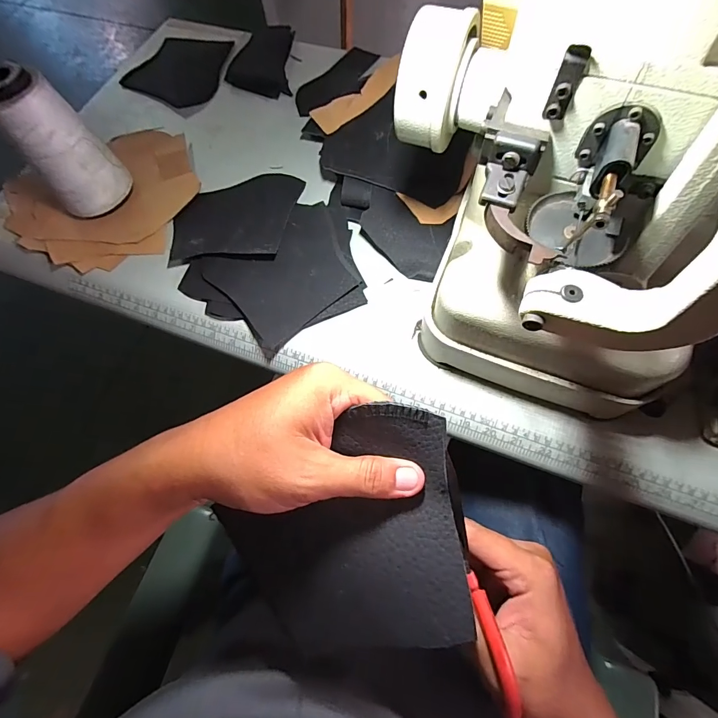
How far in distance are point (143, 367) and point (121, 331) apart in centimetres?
12.6

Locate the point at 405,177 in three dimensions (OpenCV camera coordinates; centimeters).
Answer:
(5.3, -20.9, 45.4)

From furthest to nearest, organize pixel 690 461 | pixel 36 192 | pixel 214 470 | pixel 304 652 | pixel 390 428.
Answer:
pixel 36 192 → pixel 690 461 → pixel 304 652 → pixel 390 428 → pixel 214 470

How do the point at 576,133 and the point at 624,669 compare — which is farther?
the point at 624,669

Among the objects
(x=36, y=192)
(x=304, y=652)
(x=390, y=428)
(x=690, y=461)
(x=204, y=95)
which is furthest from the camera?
(x=204, y=95)

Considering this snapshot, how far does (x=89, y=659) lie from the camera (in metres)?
0.400

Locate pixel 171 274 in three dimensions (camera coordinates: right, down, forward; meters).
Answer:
(-0.212, -0.095, 0.443)

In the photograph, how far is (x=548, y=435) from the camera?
35.8 cm

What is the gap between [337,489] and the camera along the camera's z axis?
0.215m

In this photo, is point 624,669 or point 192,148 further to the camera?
point 192,148

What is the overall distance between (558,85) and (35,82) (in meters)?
0.459

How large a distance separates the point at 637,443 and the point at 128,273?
0.553 metres

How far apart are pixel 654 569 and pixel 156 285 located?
1.154 meters

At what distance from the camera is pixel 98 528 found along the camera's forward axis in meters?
0.221

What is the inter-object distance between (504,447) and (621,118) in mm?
269

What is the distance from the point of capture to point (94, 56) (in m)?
2.048

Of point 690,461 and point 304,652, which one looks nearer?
point 304,652

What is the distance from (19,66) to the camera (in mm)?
367

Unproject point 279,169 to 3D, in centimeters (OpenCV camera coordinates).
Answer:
(-10.4, -24.5, 50.9)

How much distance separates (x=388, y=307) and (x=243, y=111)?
1.249ft

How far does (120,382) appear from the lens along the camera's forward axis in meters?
0.984

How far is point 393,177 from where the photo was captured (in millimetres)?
455

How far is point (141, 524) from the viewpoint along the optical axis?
0.761 ft
